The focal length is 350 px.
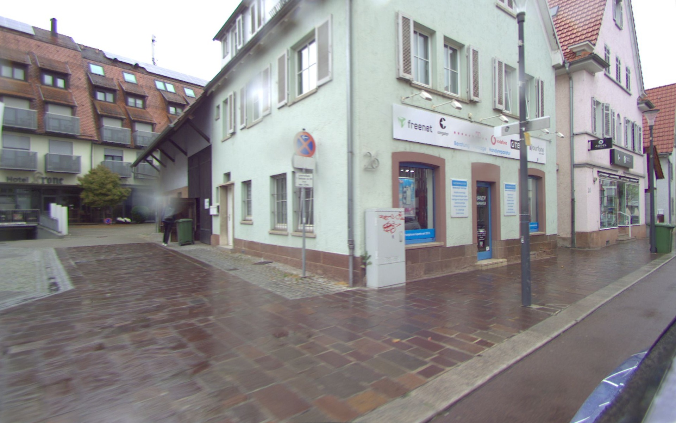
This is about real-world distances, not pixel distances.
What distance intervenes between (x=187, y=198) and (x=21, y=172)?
18.1 metres

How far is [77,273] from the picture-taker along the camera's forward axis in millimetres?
8468

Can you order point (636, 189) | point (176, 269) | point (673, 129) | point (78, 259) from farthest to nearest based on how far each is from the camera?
point (673, 129) > point (636, 189) > point (78, 259) > point (176, 269)

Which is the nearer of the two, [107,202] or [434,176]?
[434,176]

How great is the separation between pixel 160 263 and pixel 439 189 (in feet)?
25.5

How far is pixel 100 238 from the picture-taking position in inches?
776

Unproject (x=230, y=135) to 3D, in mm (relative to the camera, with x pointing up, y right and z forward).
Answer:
(2403, -3594, 12210)

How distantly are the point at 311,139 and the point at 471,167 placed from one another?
4.15 meters

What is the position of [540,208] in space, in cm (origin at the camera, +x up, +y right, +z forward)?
(-4, 675, 1137)

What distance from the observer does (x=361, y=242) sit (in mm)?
6684

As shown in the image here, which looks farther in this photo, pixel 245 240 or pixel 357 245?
pixel 245 240

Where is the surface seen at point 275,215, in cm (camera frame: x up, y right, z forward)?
(-22, -164, 979)

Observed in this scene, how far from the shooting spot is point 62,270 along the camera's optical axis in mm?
9119

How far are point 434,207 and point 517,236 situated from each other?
3551mm

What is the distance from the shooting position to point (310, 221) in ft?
27.6

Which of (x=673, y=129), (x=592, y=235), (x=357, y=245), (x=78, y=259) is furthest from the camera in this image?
(x=673, y=129)

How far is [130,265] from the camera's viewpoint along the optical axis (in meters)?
9.59

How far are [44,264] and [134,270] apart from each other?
12.9 ft

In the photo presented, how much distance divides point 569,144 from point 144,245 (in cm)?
1831

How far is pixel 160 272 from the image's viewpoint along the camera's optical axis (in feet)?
27.5

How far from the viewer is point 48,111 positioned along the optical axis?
26497 millimetres

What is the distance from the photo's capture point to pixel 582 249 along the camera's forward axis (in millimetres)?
14170

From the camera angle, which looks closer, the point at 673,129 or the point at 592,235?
the point at 592,235
